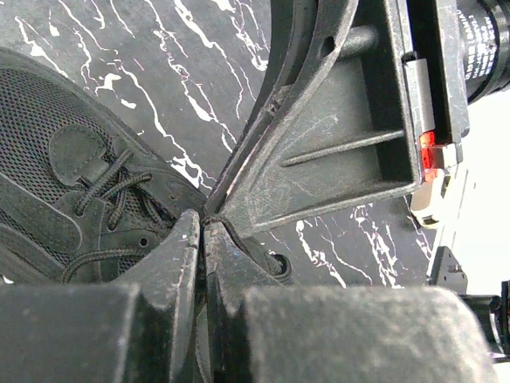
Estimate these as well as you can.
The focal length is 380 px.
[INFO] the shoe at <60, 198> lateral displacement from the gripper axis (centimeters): left by 6.1
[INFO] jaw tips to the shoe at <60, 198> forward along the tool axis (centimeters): 1.5
